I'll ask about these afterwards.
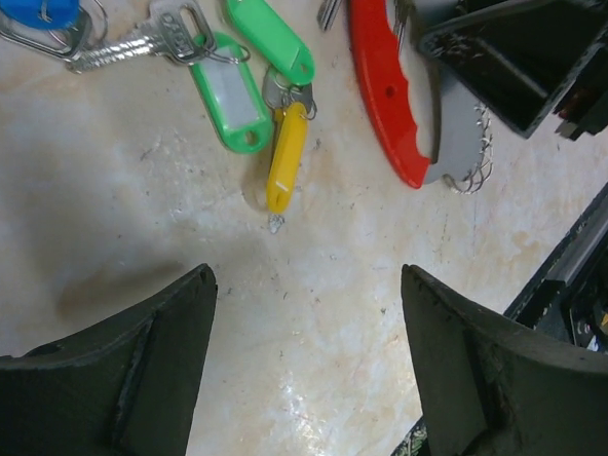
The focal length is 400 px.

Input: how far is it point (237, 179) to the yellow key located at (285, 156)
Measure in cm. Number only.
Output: 2.2
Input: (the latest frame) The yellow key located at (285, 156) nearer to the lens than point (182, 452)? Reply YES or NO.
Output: NO
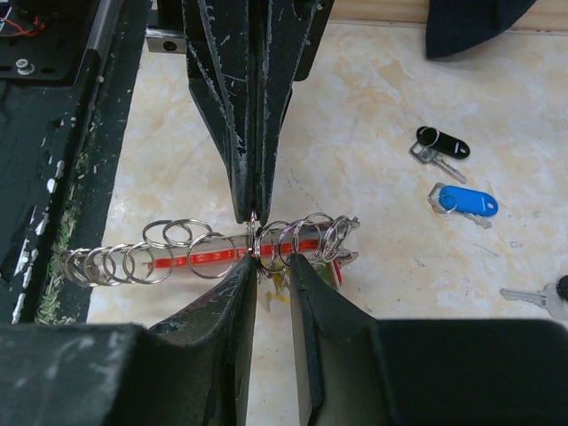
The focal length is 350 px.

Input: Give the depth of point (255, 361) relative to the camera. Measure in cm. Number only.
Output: 22.0
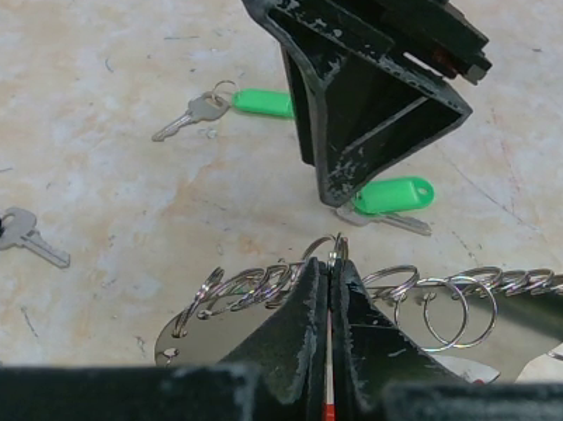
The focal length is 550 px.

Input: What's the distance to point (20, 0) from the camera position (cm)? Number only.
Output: 43.7
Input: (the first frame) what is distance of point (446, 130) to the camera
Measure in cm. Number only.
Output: 24.6
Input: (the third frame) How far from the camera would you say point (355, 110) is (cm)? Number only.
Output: 21.3
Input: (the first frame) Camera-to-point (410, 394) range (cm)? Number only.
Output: 24.9
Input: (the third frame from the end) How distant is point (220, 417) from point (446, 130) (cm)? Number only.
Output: 20.1
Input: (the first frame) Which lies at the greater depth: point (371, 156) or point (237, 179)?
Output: point (371, 156)
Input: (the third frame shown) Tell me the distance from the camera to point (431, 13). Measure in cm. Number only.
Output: 17.7
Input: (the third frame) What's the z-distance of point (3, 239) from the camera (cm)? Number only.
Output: 29.8
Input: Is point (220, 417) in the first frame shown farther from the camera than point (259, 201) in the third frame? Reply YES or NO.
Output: NO
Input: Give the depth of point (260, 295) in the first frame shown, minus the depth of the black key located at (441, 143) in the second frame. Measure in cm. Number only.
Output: -12.0
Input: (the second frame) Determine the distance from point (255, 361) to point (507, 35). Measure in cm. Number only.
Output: 41.8
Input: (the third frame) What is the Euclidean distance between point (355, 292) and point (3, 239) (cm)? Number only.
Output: 24.2
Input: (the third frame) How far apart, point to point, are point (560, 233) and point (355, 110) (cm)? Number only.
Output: 15.6
